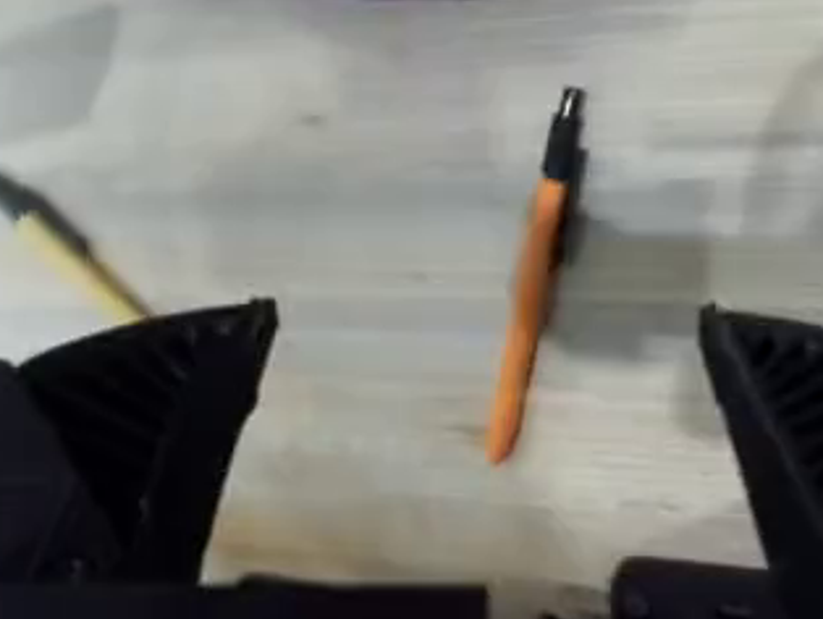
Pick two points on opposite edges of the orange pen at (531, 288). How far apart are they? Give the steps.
Actual size ≈ 14.6 cm
Endpoints: (490, 462), (579, 90)
Size in pixels = √((579 − 490)² + (462 − 90)²) = 382 px
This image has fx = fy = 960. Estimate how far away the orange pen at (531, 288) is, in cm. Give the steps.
Distance from the camera = focal length × actual size / size in pixels = 960 × 14.6 / 382 = 36.7 cm
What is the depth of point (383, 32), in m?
0.367
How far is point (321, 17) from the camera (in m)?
0.374
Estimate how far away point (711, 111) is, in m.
0.333
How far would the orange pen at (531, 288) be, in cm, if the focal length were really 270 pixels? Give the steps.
Distance from the camera = focal length × actual size / size in pixels = 270 × 14.6 / 382 = 10.3 cm
